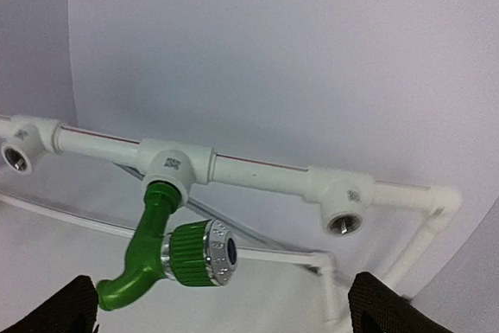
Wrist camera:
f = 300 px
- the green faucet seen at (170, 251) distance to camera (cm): 16.1
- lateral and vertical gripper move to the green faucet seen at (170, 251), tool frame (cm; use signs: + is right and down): [-3.3, 3.9]
